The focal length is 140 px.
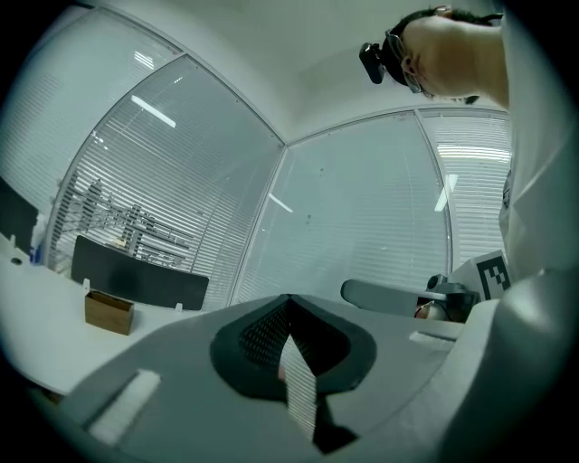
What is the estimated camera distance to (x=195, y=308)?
67.1 centimetres

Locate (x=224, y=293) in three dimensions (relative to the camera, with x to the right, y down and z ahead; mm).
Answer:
(-469, 453, 874)

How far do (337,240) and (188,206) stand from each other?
833mm

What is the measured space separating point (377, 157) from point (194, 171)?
1.061 meters

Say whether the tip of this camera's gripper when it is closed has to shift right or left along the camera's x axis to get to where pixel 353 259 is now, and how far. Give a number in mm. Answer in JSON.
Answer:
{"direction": "right", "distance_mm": 263}

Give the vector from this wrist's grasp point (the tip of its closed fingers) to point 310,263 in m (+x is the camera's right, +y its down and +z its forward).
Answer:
(0.094, 0.113, 0.557)

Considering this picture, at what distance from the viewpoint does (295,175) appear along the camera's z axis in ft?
3.304

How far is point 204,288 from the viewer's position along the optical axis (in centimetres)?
72.0

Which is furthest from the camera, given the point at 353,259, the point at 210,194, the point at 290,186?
the point at 290,186

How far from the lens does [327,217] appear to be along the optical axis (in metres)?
0.707

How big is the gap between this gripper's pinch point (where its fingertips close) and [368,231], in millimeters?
558

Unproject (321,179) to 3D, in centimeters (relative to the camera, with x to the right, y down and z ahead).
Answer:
(20.0, -32.7, 83.2)

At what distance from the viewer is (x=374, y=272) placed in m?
0.480

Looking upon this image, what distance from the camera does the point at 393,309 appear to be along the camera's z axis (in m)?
0.092

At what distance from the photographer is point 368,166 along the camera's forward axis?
0.658m

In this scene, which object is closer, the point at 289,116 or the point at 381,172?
the point at 381,172

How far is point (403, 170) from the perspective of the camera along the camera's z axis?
1.741 feet

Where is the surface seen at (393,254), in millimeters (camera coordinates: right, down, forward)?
(405, 95, 461)

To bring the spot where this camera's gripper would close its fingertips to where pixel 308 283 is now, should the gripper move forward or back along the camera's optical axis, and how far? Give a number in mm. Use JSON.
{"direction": "forward", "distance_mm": 525}

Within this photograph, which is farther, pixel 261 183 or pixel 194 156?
pixel 261 183

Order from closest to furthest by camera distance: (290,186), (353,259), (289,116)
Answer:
1. (353,259)
2. (290,186)
3. (289,116)

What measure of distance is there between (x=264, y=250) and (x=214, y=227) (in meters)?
0.361

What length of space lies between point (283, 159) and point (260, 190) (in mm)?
410

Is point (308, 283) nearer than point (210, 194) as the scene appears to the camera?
Yes

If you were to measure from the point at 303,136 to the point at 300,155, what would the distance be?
259 millimetres

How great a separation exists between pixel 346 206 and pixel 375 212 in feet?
0.498

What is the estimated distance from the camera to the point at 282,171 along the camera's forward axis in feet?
3.743
